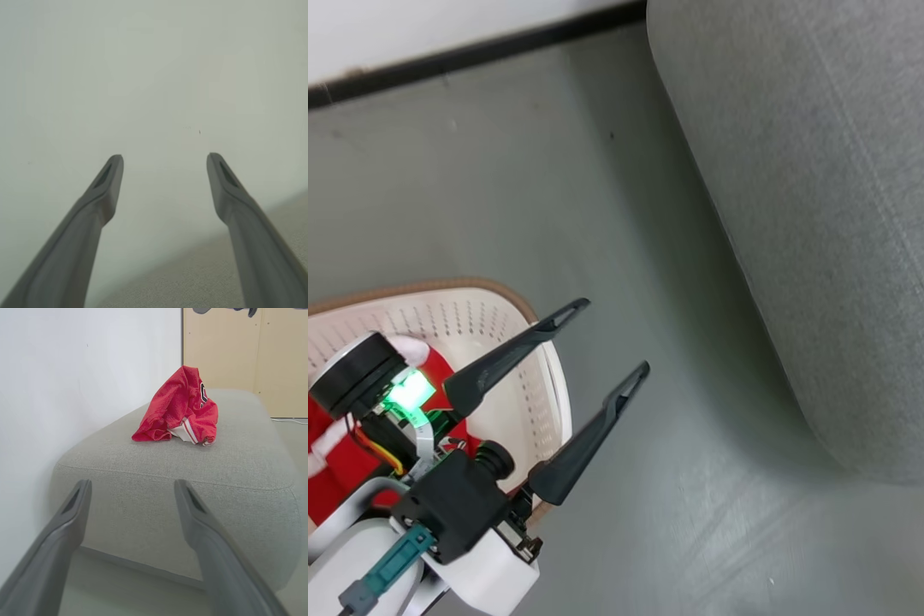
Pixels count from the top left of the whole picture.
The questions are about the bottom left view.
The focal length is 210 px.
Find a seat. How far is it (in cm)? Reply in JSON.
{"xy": [227, 466], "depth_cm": 36.1}
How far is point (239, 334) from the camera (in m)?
1.52
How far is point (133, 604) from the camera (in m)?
0.49
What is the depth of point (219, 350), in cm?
160.5
